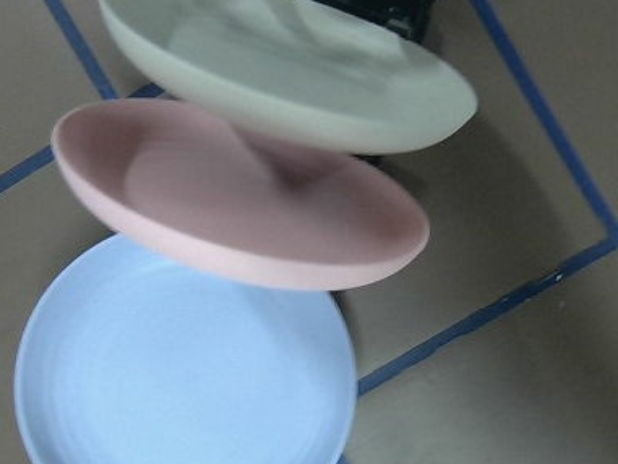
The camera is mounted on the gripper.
camera depth of the spot at <302, 250>:
0.359 metres
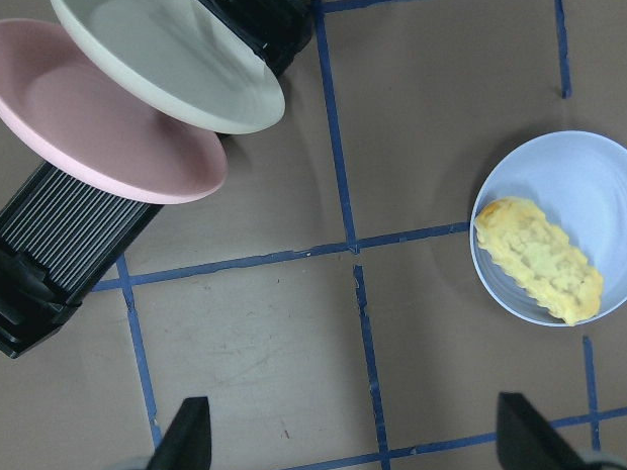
camera depth of the spot at <76, 194>:
0.469 metres
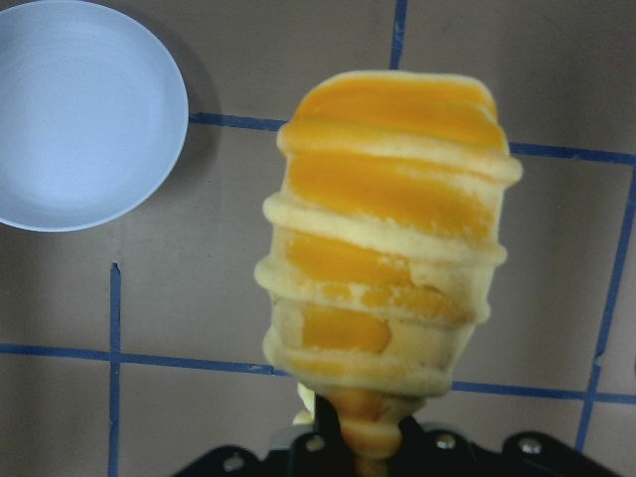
camera depth of the spot at <382, 110>:
0.112 metres
